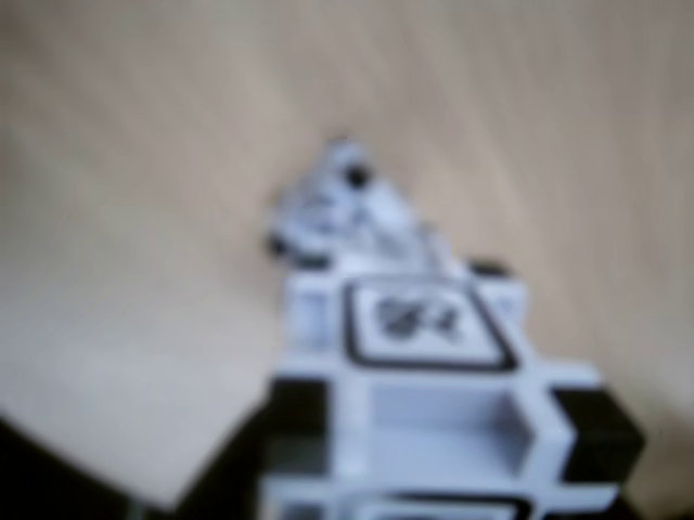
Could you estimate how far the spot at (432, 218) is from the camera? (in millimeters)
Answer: 169 millimetres
